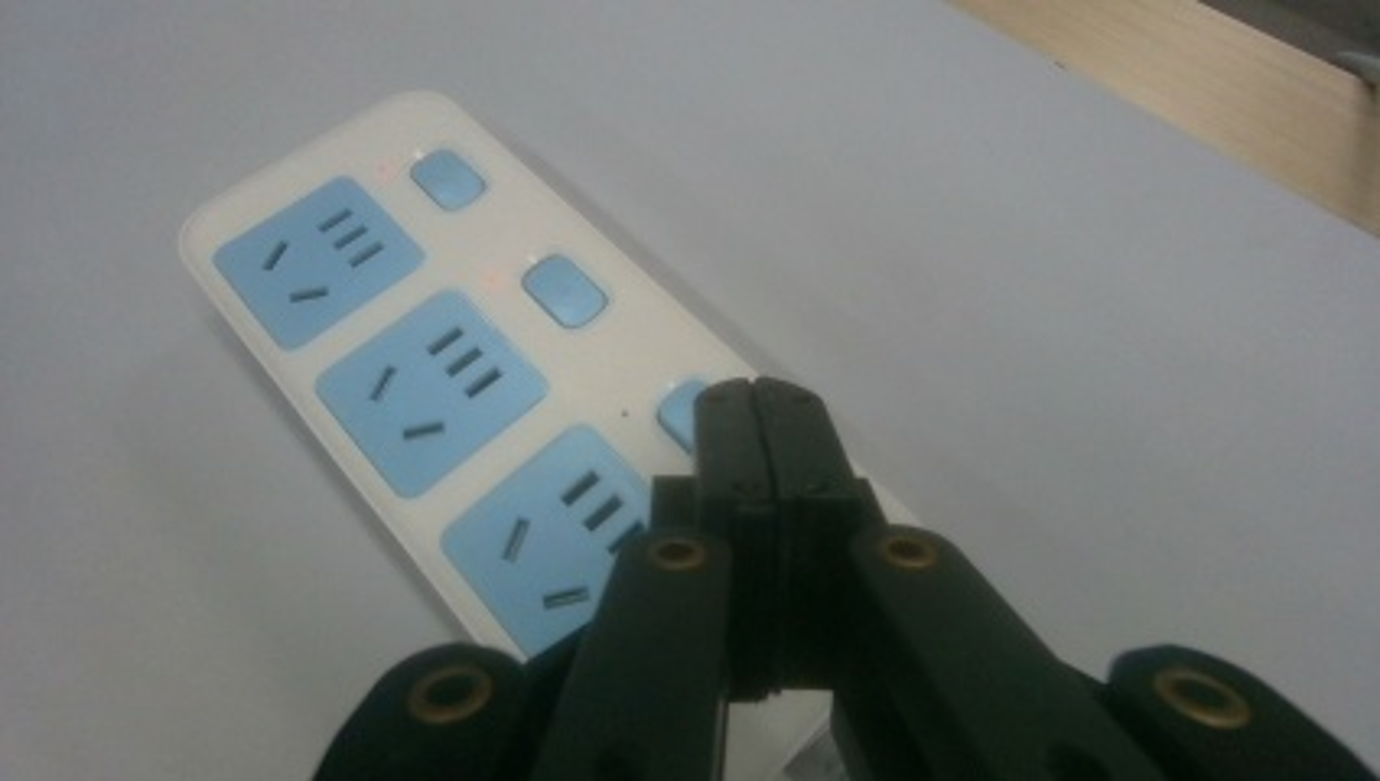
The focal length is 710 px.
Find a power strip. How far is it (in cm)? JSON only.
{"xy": [294, 392], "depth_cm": 13.7}
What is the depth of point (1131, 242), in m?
0.193
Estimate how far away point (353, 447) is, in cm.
13.2
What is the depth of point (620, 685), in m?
0.055
